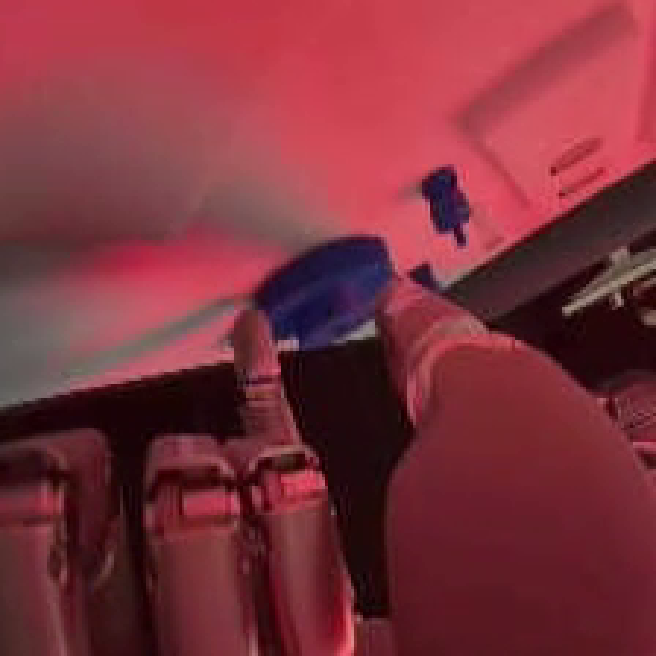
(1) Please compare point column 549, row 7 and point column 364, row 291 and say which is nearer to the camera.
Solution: Point column 549, row 7, it seems.
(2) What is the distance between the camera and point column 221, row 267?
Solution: Somewhere near 12.7 cm.
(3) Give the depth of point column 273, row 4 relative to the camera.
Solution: 5.3 cm, roughly.
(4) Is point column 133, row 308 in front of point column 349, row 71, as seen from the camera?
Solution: No
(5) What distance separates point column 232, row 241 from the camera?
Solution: About 11.7 cm.
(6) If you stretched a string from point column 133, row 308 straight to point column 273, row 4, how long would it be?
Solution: It comes to 9.3 cm.
